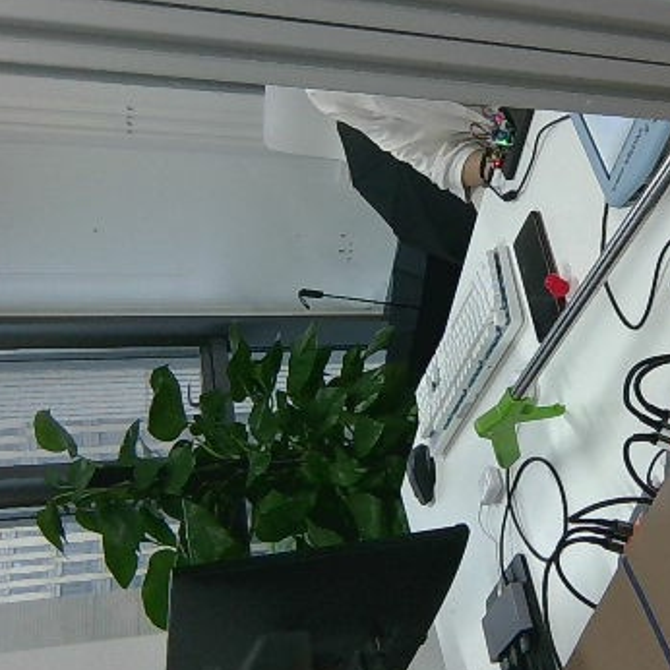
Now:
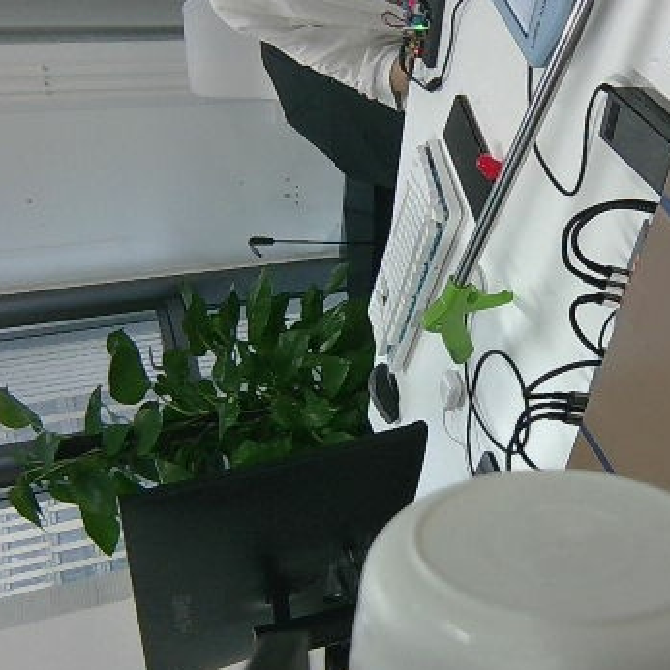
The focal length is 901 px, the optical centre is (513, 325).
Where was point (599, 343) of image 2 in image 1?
[647, 478]
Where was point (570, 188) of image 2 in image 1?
[634, 323]
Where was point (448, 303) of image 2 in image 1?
[503, 412]
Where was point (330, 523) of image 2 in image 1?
[362, 612]
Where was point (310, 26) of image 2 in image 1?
[392, 118]
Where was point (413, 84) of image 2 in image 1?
[490, 191]
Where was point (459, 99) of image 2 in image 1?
[534, 215]
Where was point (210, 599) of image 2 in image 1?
out of view
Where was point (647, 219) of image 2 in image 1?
out of view
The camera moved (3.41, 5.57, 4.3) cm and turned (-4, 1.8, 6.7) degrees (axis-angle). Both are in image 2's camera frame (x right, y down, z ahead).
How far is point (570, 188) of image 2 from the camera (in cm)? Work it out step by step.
Same point in image 1: (634, 323)
Lens distortion: small
With the camera's turn undone = (634, 323) rotated by (4, -1.8, -6.7) degrees = (601, 248)
Shift in y = 248 - 188 = 60 px
Pixels from centre = 248 - 325 = -77 px
Depth = (focal length * move down - pixels from centre * move ahead) / shift = (901 * 5.57 - (-77) * 4.3) / 60 = (5018.57 - (-331.1)) / 60 = 5349.67 / 60 = 89.2 cm
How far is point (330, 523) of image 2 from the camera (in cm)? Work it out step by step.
Same point in image 1: (362, 612)
Lens distortion: small
With the camera's turn undone = (362, 612) rotated by (4, -1.8, -6.7) degrees = (367, 562)
Shift in y = 562 - 523 = 39 px
Pixels from centre = 562 - 325 = 237 px
Depth = (focal length * move down - pixels from centre * move ahead) / shift = (901 * 5.57 - 237 * 4.3) / 39 = (5018.57 - 1019.1) / 39 = 3999.47 / 39 = 102.6 cm
